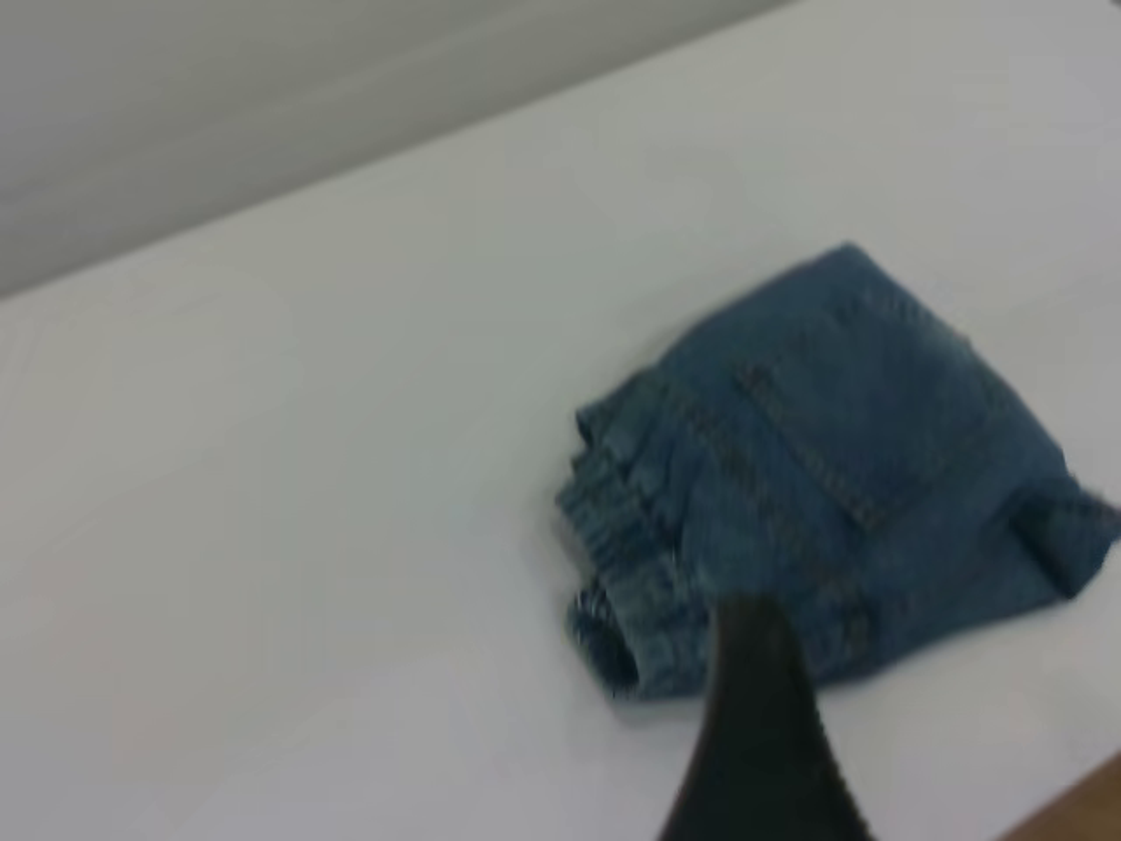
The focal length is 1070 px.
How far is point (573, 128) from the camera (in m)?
0.775
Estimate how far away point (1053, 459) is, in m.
0.593
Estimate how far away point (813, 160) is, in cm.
76.6
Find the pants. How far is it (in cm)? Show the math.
Position in the image: (839, 456)
Edge pixels: (580, 566), (1018, 398)
Size in the image = √((1018 - 580)² + (566 - 398)²) = 469 px
Real size ≈ 26.4 cm
Depth = focal length · real size / size in the image = 1070 · 26.4 / 469 = 60.2 cm
